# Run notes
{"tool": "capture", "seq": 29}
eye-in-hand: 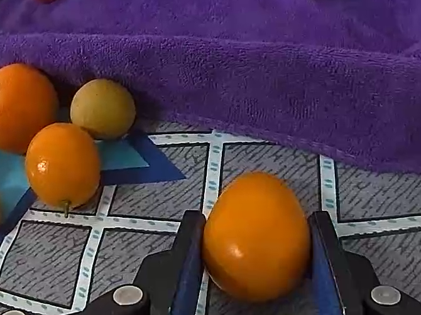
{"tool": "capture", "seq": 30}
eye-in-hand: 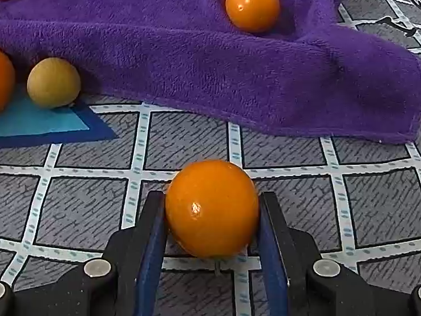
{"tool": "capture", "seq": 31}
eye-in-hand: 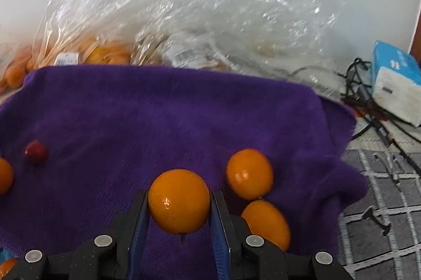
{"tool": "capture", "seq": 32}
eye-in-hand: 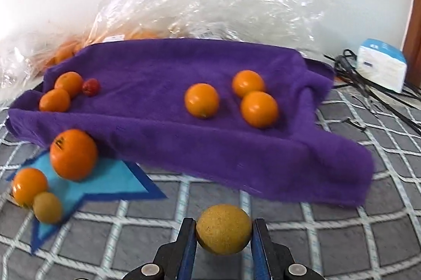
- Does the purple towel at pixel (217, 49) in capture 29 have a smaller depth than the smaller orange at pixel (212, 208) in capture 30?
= No
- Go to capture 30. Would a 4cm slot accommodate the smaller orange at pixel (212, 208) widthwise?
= Yes
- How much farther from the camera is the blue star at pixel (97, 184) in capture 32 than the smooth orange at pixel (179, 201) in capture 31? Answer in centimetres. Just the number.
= 6.6
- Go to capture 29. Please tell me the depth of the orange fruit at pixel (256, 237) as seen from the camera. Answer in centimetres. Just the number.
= 9.7
